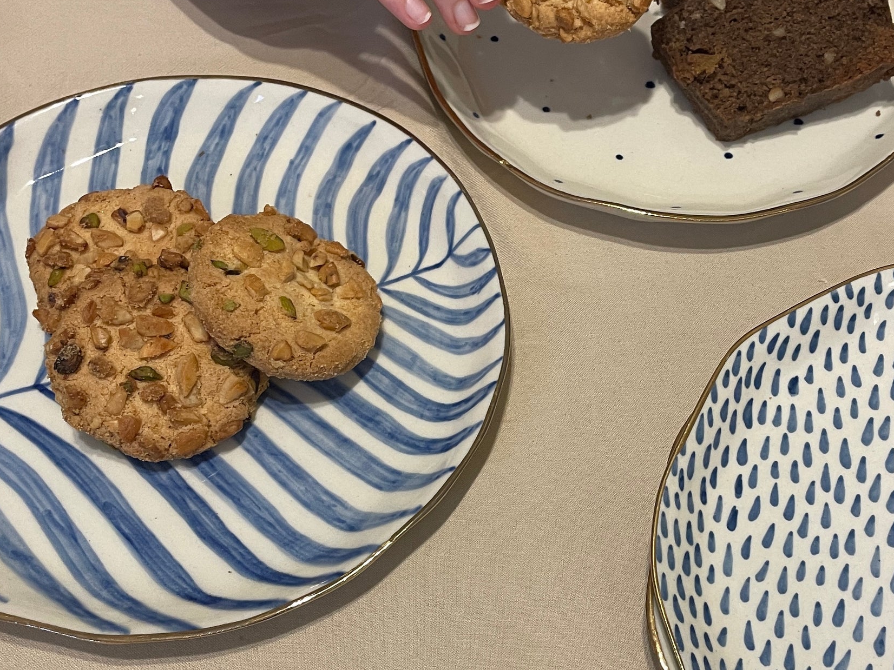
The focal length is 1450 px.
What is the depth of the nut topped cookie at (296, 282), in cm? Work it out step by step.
Edge pixels: (200, 240), (374, 344)
Real size ≈ 7.1 cm
Apparent size = √((374 − 200)² + (344 − 240)²) = 203 px
Distance from the camera = focal length × real size ÷ apparent size = 1450 × 7.1 ÷ 203 = 50.7 cm
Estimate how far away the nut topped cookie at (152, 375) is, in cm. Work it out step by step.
Edge pixels: (100, 273), (204, 451)
Real size ≈ 7.3 cm
Apparent size = √((204 − 100)² + (451 − 273)²) = 206 px
Distance from the camera = focal length × real size ÷ apparent size = 1450 × 7.3 ÷ 206 = 51.4 cm
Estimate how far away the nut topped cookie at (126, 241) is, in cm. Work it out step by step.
Edge pixels: (32, 282), (202, 203)
Real size ≈ 6.9 cm
Apparent size = √((202 − 32)² + (282 − 203)²) = 187 px
Distance from the camera = focal length × real size ÷ apparent size = 1450 × 6.9 ÷ 187 = 53.5 cm
